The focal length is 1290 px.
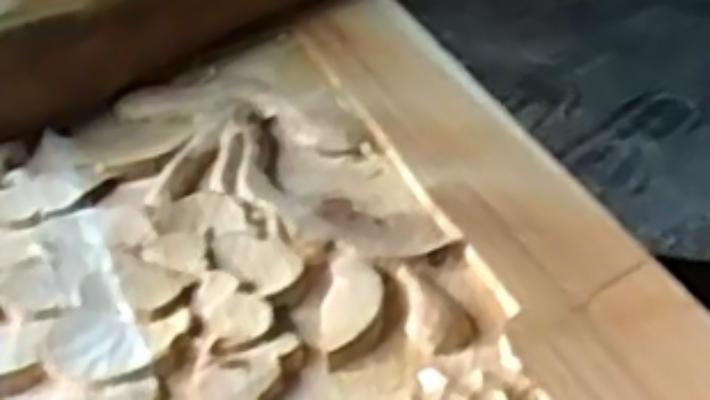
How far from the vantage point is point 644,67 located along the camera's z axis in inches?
60.22

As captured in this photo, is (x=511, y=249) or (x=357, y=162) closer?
(x=511, y=249)

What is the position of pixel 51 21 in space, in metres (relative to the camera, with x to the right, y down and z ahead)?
(-0.112, -0.066, 0.469)

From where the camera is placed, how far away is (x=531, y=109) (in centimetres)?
144.3

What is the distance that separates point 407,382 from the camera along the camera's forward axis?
37.1 cm

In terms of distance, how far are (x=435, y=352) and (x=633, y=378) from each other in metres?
0.056

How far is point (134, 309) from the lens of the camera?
0.397 m

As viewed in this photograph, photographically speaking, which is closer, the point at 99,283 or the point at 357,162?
the point at 99,283

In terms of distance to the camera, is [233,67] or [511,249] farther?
[233,67]

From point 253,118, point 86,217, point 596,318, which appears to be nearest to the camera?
point 596,318

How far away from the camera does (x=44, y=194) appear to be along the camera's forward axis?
45.1 centimetres

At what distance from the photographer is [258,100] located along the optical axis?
49.3cm

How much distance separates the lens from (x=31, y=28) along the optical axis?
46.3 centimetres

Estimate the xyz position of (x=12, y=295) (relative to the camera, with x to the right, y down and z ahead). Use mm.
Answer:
(-109, 30, 406)

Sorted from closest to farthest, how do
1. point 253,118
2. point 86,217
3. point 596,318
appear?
point 596,318 < point 86,217 < point 253,118

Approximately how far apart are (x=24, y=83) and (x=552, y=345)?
0.222 m

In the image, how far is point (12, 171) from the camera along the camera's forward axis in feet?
1.536

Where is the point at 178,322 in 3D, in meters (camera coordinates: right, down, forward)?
(-0.054, 0.037, 0.391)

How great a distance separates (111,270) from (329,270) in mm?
70

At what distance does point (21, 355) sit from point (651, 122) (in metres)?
1.133

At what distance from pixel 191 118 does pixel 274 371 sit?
14.4 cm

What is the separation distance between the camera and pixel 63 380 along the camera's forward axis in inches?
14.79

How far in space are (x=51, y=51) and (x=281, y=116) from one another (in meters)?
0.089
